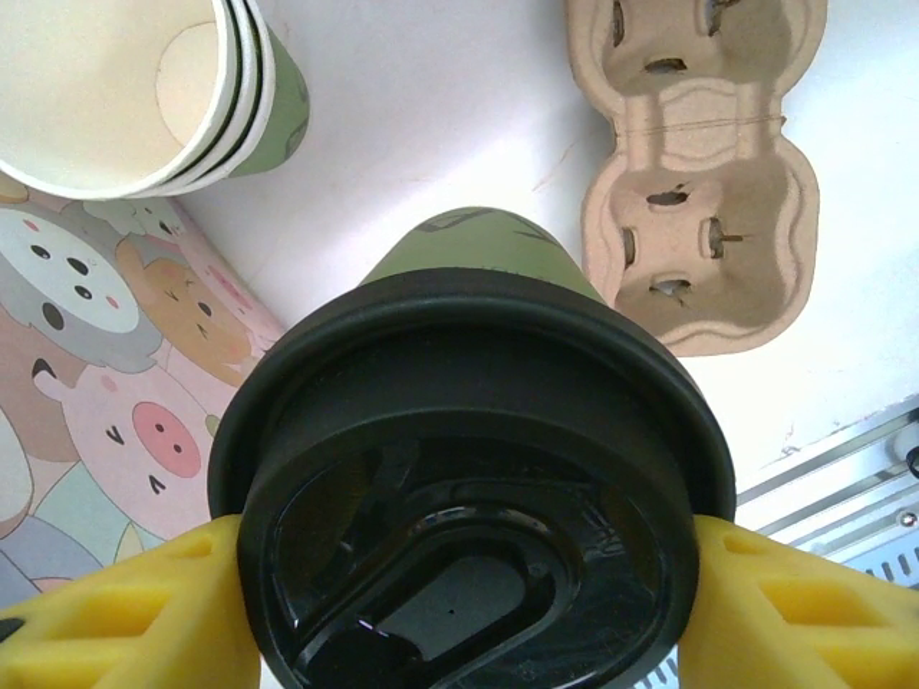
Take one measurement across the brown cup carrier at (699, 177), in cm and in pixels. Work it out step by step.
Actual span ≈ 9.8 cm
Edges: (596, 177), (814, 177)
Span in the image = 814 - 596 = 218 px
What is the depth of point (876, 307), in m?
0.32
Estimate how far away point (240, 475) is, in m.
0.09
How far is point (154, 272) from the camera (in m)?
0.22
